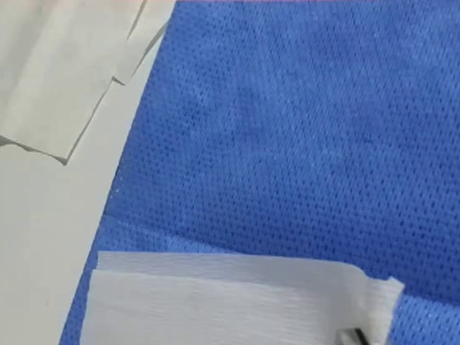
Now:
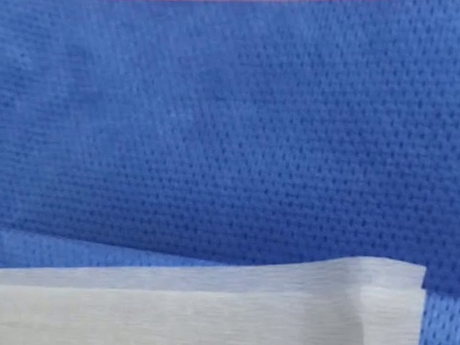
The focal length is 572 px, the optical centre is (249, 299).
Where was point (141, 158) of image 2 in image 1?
[293, 186]
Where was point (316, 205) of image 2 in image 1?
[446, 239]
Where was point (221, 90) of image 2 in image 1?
[369, 134]
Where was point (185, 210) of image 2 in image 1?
[326, 233]
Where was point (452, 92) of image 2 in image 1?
out of view
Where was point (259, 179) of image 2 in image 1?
[396, 212]
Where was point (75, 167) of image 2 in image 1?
[235, 189]
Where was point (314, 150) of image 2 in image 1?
[449, 191]
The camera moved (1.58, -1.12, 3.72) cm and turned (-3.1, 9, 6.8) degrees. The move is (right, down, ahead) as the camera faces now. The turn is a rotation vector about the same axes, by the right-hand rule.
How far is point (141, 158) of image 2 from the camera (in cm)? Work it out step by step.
In image 1: (293, 186)
Lens distortion: small
With the camera's turn undone = (293, 186) rotated by (3.1, -9, -6.8) degrees = (187, 154)
Disparity in x = 187 − 141 = 46 px
Pixels from centre = 187 − 249 = -62 px
Depth = (focal length × move right − pixels from centre × move ahead) / disparity = (572 × 1.58 − (-62) × 3.72) / 46 = (903.76 − (-230.64)) / 46 = 1134.4 / 46 = 24.7 cm
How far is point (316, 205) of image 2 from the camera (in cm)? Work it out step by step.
In image 1: (446, 239)
Lens distortion: small
With the camera's turn undone = (446, 239) rotated by (3.1, -9, -6.8) degrees = (341, 193)
Disparity in x = 341 − 316 = 25 px
Pixels from centre = 341 − 249 = 92 px
Depth = (focal length × move right − pixels from centre × move ahead) / disparity = (572 × 1.58 − 92 × 3.72) / 25 = (903.76 − 342.24) / 25 = 561.52 / 25 = 22.5 cm
